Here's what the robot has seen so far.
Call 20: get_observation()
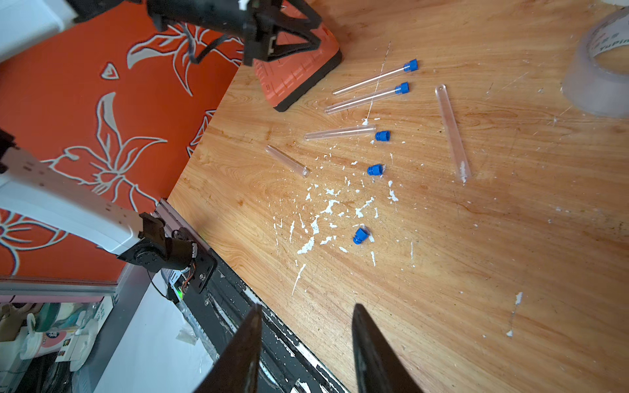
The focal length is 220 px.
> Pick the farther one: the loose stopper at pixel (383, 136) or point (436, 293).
The loose stopper at pixel (383, 136) is deeper.
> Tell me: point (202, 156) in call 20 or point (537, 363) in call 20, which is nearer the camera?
Closer: point (537, 363) in call 20
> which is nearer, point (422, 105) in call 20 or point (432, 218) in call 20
Point (432, 218) in call 20 is nearer.
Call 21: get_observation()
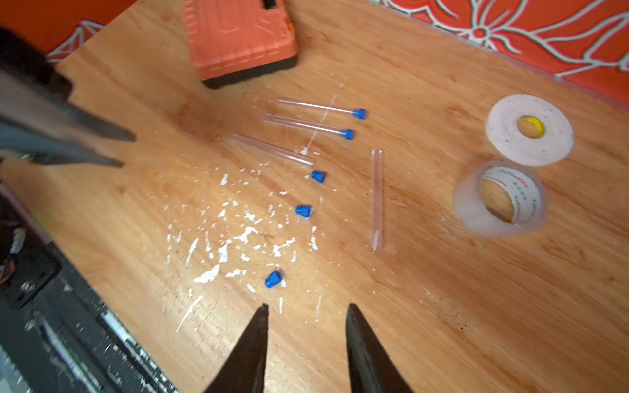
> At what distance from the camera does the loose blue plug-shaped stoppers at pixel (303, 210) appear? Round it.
Maybe 33 cm.
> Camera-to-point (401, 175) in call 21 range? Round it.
Looks like 35 cm.
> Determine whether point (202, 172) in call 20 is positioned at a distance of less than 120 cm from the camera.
yes
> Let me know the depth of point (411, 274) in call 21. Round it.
About 31 cm.
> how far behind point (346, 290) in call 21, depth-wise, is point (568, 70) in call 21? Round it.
The gap is 10 cm.
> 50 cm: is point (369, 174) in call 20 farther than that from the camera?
no
